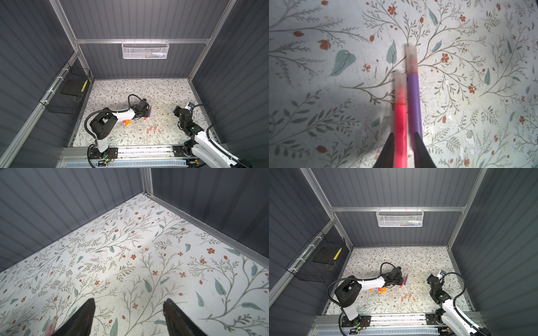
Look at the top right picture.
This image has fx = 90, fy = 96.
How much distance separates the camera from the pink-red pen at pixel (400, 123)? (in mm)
Close to 113 millimeters.
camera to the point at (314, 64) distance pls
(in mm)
It's roughly 101 millimeters from the lens.
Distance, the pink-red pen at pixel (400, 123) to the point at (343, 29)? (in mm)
I'd say 127 millimeters.
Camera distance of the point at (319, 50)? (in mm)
That's 104 millimeters.
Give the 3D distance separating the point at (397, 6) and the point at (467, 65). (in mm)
151 millimeters or so.
